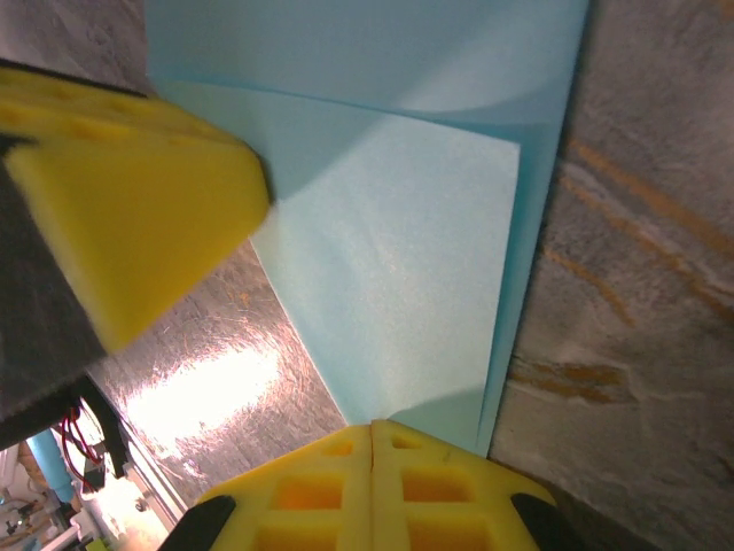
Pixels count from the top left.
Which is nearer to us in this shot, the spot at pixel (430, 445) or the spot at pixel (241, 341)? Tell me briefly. Looks like the spot at pixel (430, 445).
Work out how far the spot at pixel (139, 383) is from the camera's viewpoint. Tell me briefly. Around 22.6 centimetres.
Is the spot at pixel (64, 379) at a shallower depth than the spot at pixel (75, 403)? yes
